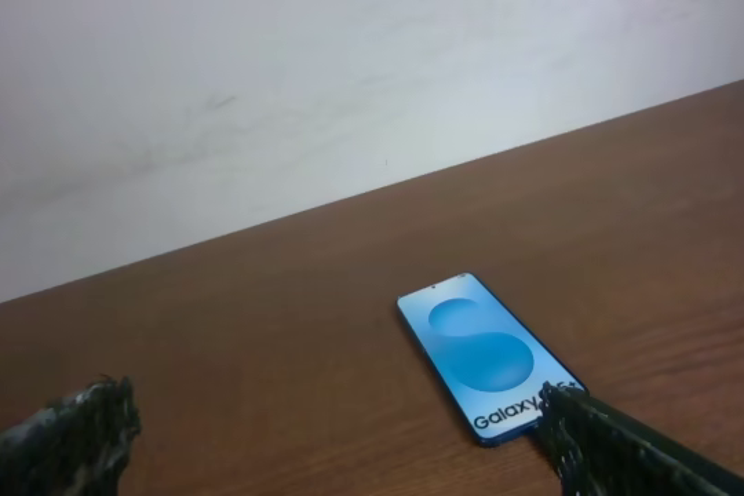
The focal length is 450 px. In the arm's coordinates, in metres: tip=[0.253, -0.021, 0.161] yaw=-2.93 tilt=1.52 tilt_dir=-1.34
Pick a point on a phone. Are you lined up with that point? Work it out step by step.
Phone: pixel (495, 364)
Spot straight below the gripper: below the image
Gap right in the image ≈ 0.060 m
Gap up in the image ≈ 0.161 m
Image right, in the arm's axes = (cos(yaw), sin(yaw)) = (cos(-2.93), sin(-2.93)) = (-0.978, -0.210)
Image up, in the arm's axes = (-sin(yaw), cos(yaw)) = (0.210, -0.978)
Move = gap right × image right + gap up × image up = 0.060 × (-0.978, -0.210) + 0.161 × (0.210, -0.978) = (-0.025, -0.170) m
Goal = tip + move = (0.253, -0.021) + (-0.025, -0.170) = (0.228, -0.191) m
Distance to move = √((-0.025)² + (-0.170)²) = 0.172 m
Lined up (within 0.02 m)? 0.172 ≥ 0.02, so no
